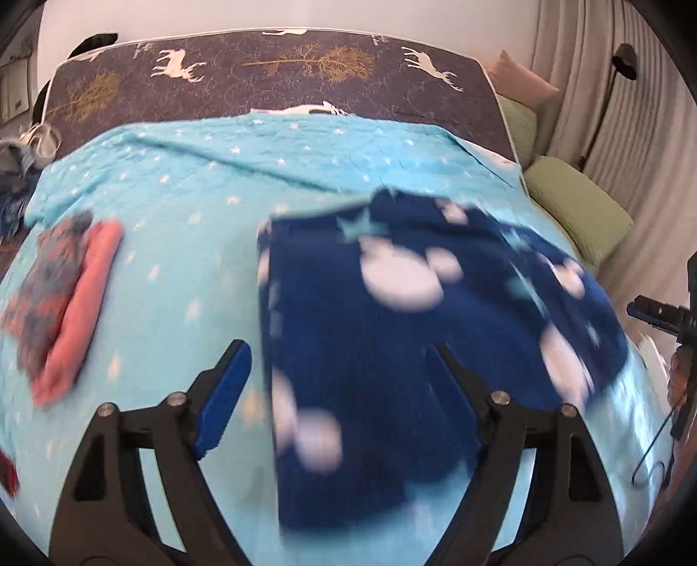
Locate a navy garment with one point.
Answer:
(392, 348)

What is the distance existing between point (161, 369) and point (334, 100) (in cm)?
76.1

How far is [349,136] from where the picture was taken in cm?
57.9

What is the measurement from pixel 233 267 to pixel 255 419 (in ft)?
0.48

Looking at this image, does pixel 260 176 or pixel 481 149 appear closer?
pixel 260 176

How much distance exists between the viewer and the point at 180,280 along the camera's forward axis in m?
0.23

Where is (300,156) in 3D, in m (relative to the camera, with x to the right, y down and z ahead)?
(-0.080, -0.261, 0.529)

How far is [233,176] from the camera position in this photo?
0.48m

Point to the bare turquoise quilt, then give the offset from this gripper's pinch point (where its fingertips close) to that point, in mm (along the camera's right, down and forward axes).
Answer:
(196, 209), offset (-208, -136, 217)

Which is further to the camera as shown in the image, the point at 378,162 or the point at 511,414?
the point at 378,162

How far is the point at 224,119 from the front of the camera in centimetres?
53.9

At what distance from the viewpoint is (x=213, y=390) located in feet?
0.24

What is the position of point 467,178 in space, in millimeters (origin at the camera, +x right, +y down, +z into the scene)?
(374, -289, 670)

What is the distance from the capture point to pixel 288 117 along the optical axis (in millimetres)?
558

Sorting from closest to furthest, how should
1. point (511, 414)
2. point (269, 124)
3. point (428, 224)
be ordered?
point (511, 414) < point (428, 224) < point (269, 124)

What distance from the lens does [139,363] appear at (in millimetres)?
165

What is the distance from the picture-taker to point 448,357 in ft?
0.31

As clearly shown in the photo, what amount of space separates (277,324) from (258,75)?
31.49 inches

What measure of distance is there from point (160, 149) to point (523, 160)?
1.35m
